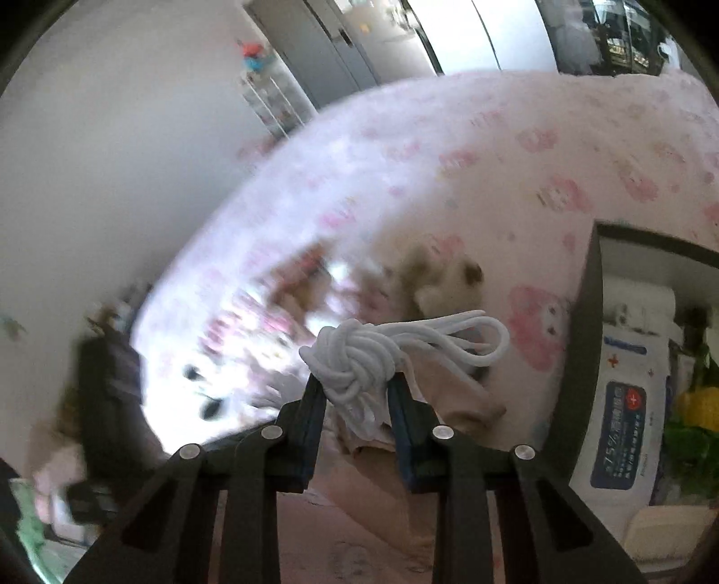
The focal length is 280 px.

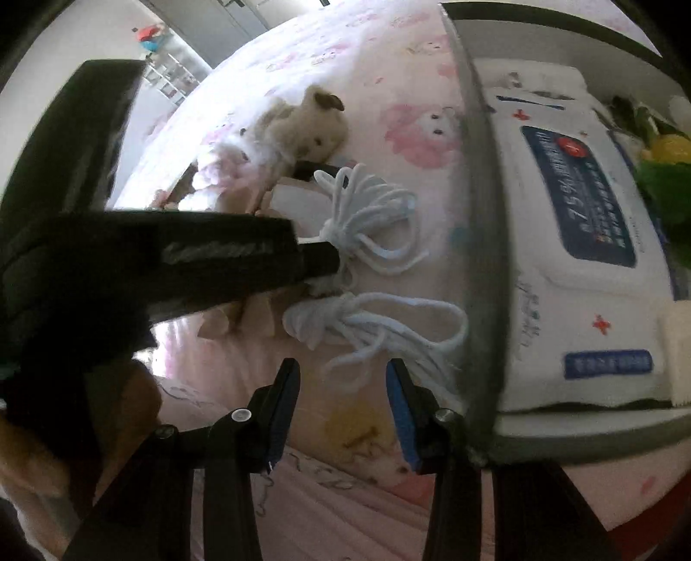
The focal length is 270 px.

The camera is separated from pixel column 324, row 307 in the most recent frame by 13.9 cm.
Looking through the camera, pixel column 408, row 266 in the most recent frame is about 14.8 cm away.
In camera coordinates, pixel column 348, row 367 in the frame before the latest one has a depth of 11.8 cm.
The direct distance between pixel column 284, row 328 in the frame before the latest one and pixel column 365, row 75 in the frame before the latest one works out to 248.6 cm.
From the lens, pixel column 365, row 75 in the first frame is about 176.8 cm away.
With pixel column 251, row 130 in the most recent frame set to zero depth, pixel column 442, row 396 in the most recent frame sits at -7.9 cm.
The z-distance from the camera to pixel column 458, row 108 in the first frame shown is 56.7 cm.
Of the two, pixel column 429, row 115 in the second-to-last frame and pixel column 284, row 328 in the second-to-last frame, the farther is pixel column 429, row 115 in the second-to-last frame.
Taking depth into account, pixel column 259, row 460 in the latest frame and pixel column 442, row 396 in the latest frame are 9.5 cm apart.
